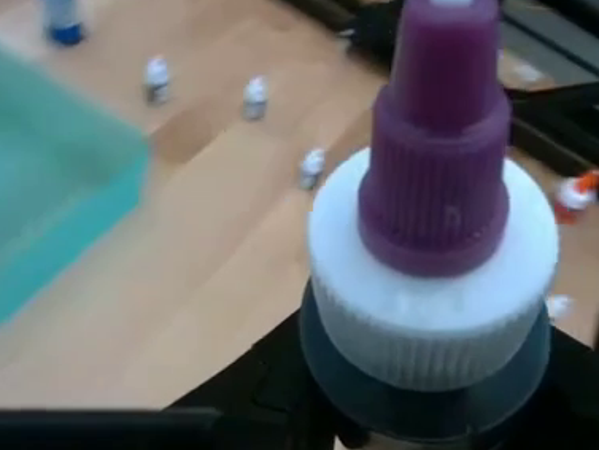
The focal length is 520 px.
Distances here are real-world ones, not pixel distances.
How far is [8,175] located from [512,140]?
53.2cm

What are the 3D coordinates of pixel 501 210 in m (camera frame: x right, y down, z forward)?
(0.023, -0.002, 0.056)

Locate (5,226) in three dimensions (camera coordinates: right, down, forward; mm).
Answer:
(-233, 1, 437)

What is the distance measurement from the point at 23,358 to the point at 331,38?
1.600 feet

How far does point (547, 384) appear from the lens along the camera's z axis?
0.228 ft

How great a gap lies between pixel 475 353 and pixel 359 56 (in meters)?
0.634

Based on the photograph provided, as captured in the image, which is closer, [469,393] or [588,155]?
[469,393]

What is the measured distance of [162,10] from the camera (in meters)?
0.619

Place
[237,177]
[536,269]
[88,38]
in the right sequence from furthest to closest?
[88,38], [237,177], [536,269]

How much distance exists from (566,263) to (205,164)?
390mm

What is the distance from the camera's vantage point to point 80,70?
0.544m

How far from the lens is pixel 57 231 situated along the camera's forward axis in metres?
0.388

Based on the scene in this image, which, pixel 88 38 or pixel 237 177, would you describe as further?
pixel 88 38

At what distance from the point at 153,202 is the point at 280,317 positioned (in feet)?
0.507

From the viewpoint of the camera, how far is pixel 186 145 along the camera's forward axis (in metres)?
0.518

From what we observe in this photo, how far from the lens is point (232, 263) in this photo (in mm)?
456

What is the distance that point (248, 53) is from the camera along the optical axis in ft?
1.998

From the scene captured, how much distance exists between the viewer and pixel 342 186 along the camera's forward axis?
0.214 ft

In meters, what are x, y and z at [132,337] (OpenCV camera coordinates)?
(-0.125, 0.086, 0.406)

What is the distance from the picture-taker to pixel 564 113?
0.639 m

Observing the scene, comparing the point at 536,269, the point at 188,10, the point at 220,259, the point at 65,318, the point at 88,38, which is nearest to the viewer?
the point at 536,269

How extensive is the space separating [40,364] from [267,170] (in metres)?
0.254

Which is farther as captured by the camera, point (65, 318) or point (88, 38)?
point (88, 38)
